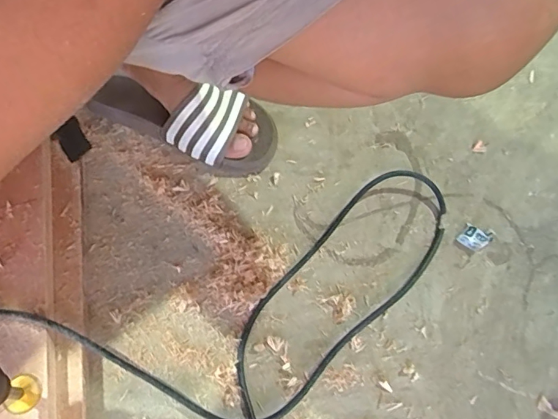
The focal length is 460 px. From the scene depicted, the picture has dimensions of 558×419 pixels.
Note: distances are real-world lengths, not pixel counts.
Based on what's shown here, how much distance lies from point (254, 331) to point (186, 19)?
1.038ft

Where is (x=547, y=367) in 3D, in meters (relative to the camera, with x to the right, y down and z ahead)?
(0.270, 0.159, 0.461)

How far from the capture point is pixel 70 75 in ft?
0.795

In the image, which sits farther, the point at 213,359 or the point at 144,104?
the point at 144,104

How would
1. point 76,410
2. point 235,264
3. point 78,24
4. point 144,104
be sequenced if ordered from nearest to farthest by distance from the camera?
point 78,24 < point 76,410 < point 235,264 < point 144,104

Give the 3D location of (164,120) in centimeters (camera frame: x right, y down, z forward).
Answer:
(-13.9, -10.9, 55.9)

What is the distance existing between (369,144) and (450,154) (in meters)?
0.101

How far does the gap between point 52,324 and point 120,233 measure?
128 millimetres

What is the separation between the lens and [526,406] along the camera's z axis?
44.5 centimetres

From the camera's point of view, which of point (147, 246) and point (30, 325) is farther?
point (147, 246)

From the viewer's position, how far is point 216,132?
0.554m

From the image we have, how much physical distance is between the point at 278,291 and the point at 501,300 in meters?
0.240

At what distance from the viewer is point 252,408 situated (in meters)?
0.451

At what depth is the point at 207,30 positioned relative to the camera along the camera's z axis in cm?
29.0

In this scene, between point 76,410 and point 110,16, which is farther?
point 76,410

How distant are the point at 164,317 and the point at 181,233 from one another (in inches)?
3.89

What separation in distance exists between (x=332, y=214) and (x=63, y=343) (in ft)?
1.048

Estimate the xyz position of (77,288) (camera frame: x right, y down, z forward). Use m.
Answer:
(-0.218, 0.086, 0.495)

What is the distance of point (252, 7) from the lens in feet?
0.867

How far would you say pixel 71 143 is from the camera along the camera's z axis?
42.7cm

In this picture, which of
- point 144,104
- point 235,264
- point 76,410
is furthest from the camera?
point 144,104

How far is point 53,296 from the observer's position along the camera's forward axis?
0.486 meters

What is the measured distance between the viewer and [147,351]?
0.479 meters
